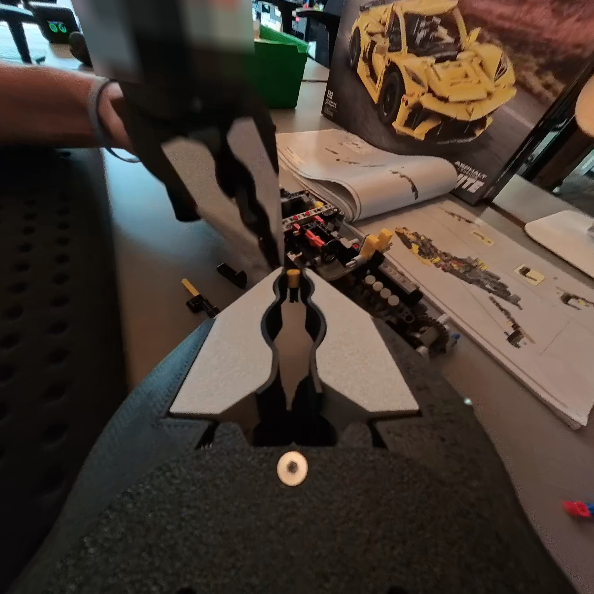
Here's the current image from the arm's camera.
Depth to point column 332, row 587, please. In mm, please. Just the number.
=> 37
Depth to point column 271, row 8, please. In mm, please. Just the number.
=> 2954
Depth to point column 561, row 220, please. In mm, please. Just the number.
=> 380
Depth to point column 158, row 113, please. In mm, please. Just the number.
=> 147
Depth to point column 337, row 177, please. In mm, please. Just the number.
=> 315
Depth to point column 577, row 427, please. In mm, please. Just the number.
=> 179
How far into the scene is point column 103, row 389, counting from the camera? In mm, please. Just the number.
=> 143
